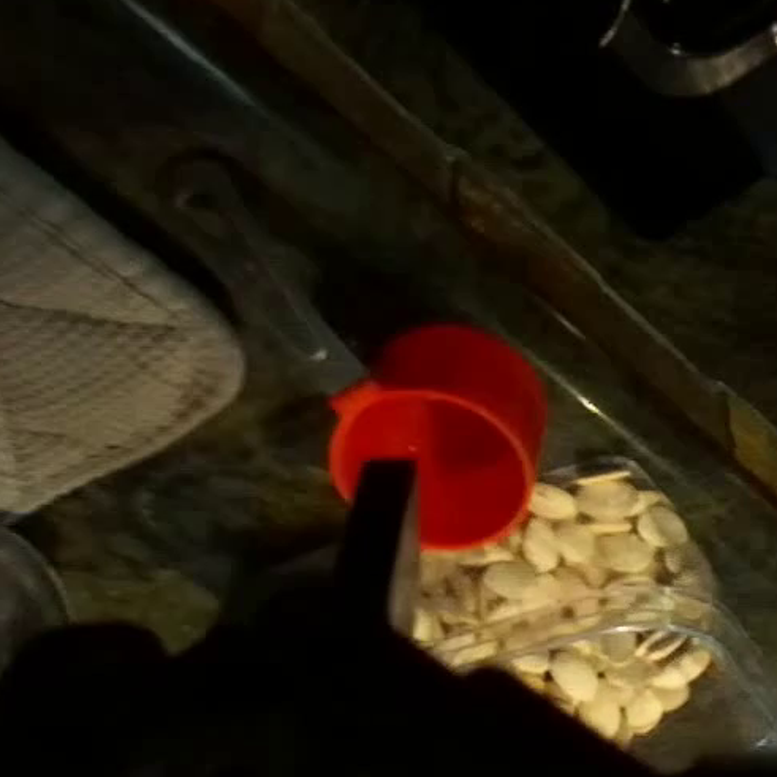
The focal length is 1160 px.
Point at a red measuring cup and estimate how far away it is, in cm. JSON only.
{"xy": [443, 409], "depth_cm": 30.0}
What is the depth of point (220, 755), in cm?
11.3
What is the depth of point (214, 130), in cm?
26.6
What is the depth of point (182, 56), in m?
0.254
